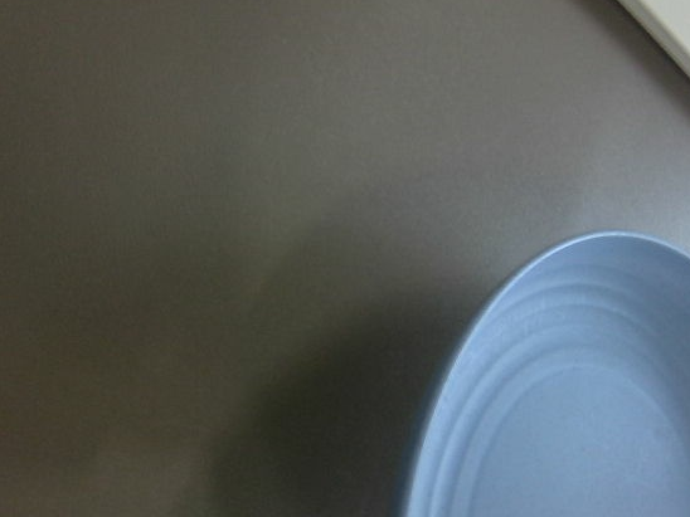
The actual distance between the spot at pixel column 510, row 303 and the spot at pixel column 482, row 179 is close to 6 cm.
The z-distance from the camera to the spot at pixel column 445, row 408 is 18 cm.
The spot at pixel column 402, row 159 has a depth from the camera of 21 cm.
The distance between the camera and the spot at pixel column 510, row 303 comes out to 19 cm.
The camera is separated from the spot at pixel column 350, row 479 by 20 cm.
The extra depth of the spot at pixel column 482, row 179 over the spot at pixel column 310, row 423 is 4 cm.
